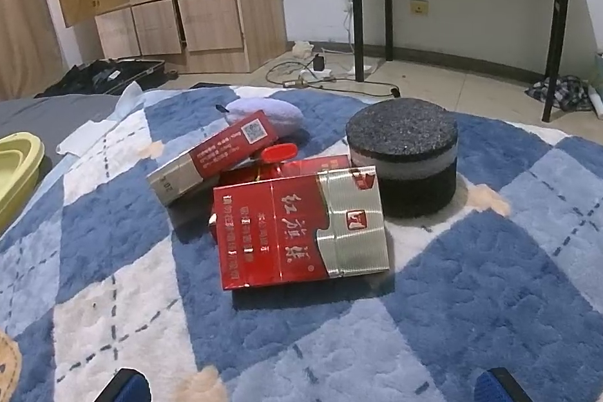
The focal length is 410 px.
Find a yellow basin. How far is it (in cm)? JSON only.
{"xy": [7, 164], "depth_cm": 45.2}
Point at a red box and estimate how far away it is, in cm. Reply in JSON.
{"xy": [300, 228], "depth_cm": 20.1}
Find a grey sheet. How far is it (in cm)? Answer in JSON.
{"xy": [53, 118], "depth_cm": 59.6}
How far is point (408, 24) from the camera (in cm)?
188.8
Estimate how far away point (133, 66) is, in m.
1.898
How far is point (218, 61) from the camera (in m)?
1.976
